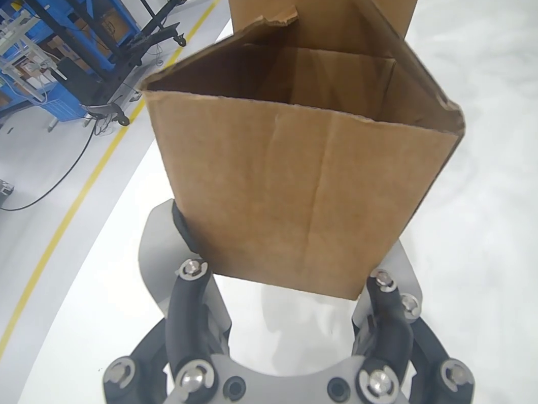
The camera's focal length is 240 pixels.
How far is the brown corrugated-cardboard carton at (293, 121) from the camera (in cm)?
5.9
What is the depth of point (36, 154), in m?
2.195
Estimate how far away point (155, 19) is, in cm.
258.1
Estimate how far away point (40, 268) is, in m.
1.341
